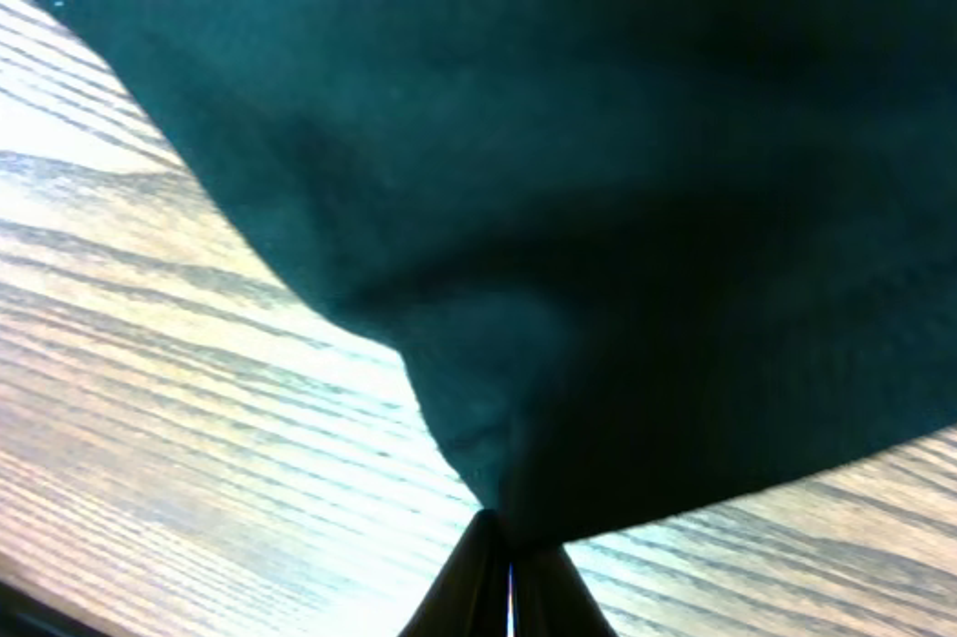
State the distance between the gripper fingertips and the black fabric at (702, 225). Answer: Close to 2.4 inches.
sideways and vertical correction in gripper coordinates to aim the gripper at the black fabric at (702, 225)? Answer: You'd move 1.2 inches right and 1.8 inches up.
